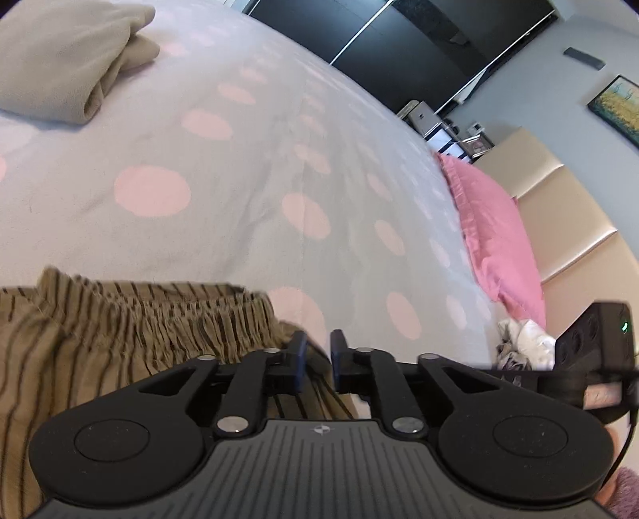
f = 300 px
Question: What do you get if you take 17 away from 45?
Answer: You get 28.

Question: distance the dotted bedspread seen at (248, 192) and the cream headboard seen at (567, 224)
Report lengths in centimeters. No need to be exact.
Answer: 128

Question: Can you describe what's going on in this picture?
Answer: A black gripper is positioned over a bed with a polka-dot cover, with striped fabric clothing right by its jaws, a folded beige item at the upper left, and a pink pillow near a padded headboard.

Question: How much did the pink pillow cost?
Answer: I can't tell its price from a photo.

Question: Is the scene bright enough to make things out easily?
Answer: Yes, it is lit well enough to see things clearly.

Question: How far does the camera sit from the brown striped shorts seen at (132, 343)? Report lengths in centimeters. No need to be exact.
Answer: 15

